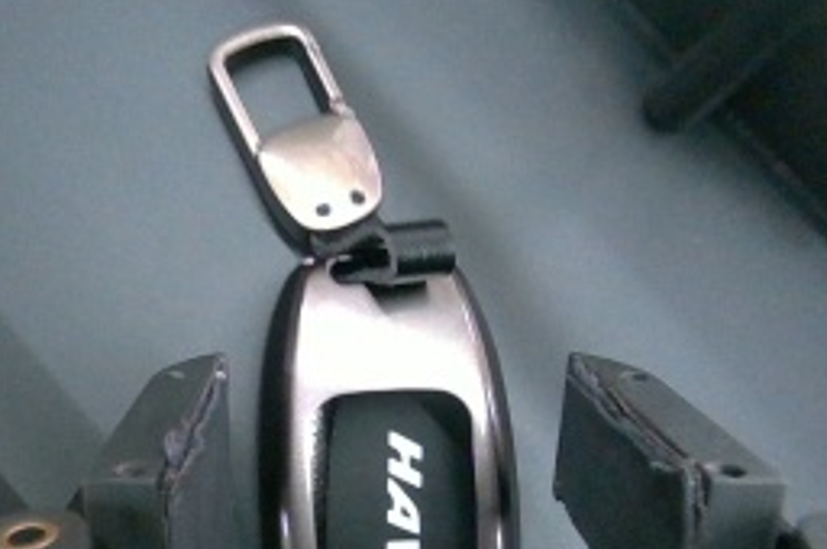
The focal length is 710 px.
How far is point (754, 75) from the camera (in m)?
0.129
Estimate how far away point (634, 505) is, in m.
0.079
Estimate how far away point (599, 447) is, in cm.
8.8
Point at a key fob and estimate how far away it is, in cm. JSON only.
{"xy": [395, 473], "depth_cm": 10.9}
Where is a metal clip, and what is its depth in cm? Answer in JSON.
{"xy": [314, 166], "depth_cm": 12.9}
